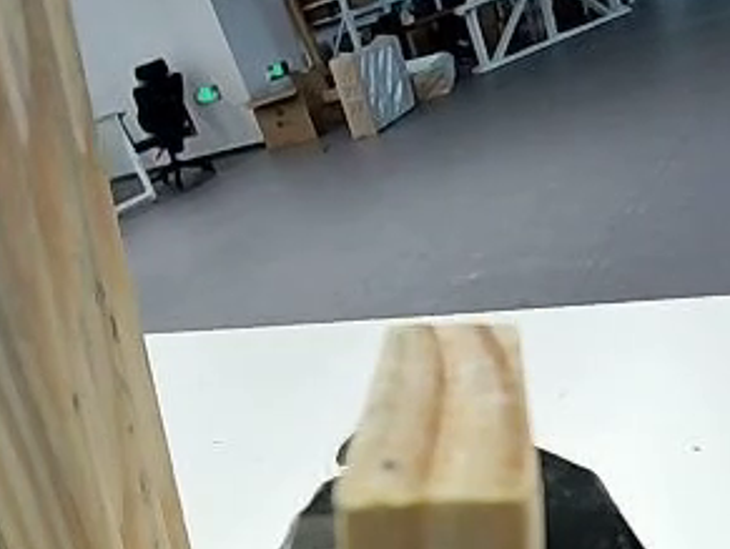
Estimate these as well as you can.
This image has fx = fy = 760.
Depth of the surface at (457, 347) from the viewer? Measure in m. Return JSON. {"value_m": 0.077}
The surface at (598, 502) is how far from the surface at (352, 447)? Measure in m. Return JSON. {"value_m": 0.030}
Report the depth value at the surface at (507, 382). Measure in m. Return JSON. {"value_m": 0.070}
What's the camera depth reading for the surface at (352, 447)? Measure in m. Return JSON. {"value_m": 0.062}
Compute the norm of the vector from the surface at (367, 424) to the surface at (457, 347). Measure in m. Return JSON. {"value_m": 0.016}
